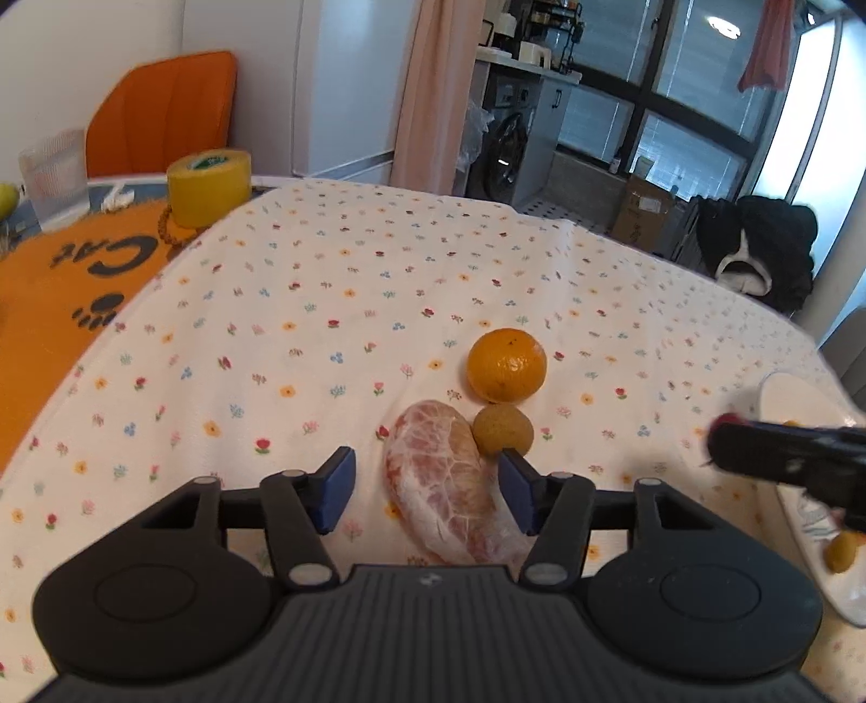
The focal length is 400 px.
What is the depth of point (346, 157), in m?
0.844
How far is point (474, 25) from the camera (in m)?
0.803
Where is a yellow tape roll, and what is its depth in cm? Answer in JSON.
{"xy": [209, 184], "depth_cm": 27.4}
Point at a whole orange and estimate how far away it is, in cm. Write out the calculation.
Location: (506, 364)
Edge pixels: (466, 365), (546, 365)
Size in the image = 546 - 466 = 80 px
Actual size ≈ 3.9 cm
Distance = focal length · actual size / size in the image = 400 · 3.9 / 80 = 19.5 cm
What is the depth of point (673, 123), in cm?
187.2
